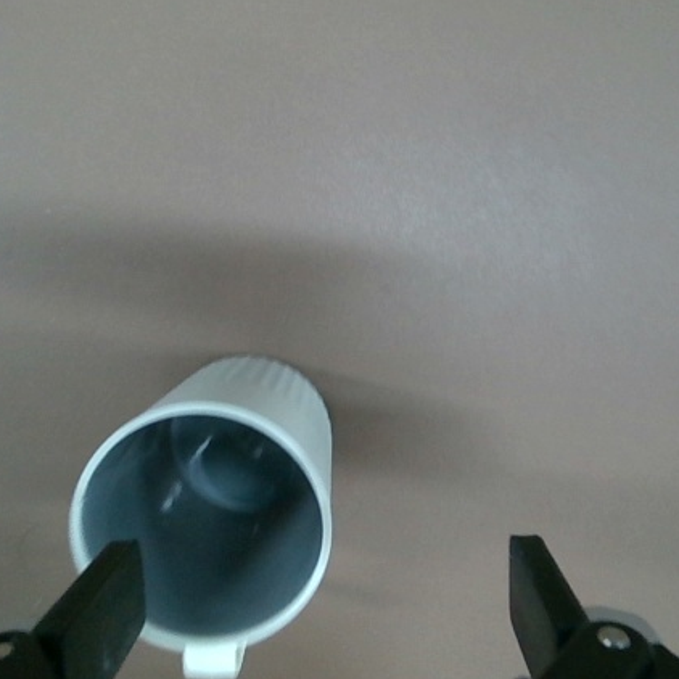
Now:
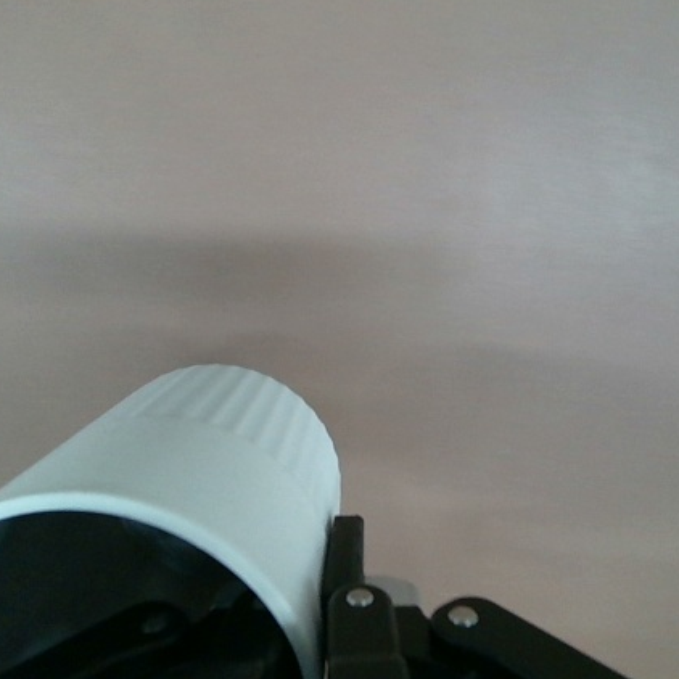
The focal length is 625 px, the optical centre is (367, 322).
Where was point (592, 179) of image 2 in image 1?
[153, 162]
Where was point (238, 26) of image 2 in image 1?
out of view
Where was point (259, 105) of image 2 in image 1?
out of view
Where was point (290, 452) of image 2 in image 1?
moved
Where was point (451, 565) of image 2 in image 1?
[0, 562]
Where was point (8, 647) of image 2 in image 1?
moved
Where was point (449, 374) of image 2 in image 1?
[0, 354]
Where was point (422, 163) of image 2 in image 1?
out of view
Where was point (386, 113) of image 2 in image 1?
out of view
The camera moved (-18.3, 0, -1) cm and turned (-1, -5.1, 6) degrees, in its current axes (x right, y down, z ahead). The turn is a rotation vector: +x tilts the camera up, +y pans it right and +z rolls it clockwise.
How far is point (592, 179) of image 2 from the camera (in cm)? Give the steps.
In image 1: (153, 162)
Lens distortion: small
Without the rotation = (153, 162) rotated by (1, 5.1, -6) degrees = (197, 175)
Disparity in x = 197 - 592 = -395 px
Pixels from centre = 197 - 367 = -170 px
Depth = (focal length · move right - pixels from centre · move ahead) / disparity = (625 · (-18.3) - (-170) · (-1)) / (-395) = (-11437.5 - 170) / (-395) = -11607.5 / (-395) = 29.4 cm
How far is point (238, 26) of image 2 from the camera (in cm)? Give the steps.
In image 1: out of view, so can't triangulate
Depth ≈ 28.9 cm
